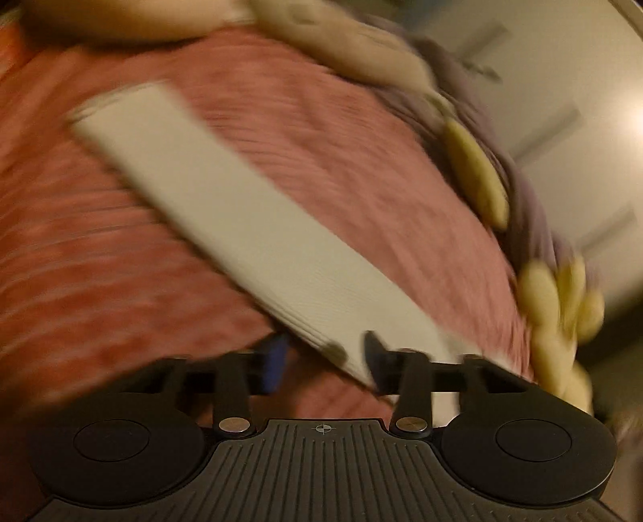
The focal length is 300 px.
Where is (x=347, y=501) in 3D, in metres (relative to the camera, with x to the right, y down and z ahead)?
(0.004, 0.041, 0.040)

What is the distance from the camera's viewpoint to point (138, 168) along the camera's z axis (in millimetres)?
138

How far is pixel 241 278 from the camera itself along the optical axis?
15.6 centimetres

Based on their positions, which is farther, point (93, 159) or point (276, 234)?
point (276, 234)

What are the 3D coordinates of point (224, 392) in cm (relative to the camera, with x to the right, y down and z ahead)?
(-2.7, 3.5, 7.3)

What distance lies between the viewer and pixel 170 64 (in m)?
0.198

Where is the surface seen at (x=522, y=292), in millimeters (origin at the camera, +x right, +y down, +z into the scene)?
(426, 58, 535)

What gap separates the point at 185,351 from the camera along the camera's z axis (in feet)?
0.389

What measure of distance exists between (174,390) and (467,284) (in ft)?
1.292

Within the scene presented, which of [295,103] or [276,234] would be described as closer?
[276,234]

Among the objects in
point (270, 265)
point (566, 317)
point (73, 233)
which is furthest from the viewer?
point (566, 317)

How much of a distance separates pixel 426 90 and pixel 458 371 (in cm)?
81.1

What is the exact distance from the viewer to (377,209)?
0.308 m

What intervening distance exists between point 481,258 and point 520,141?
1693 millimetres

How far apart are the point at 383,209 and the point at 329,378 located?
210 millimetres

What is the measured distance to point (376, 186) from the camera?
1.122 feet

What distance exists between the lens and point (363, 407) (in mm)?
168

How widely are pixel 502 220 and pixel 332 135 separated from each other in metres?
0.535

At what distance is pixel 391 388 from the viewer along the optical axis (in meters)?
0.100

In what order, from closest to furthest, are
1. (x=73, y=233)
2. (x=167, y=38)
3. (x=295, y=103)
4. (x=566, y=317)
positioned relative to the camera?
(x=73, y=233) < (x=167, y=38) < (x=295, y=103) < (x=566, y=317)

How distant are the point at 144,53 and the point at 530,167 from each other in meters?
2.141

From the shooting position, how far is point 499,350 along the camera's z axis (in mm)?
370

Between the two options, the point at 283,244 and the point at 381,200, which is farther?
the point at 381,200
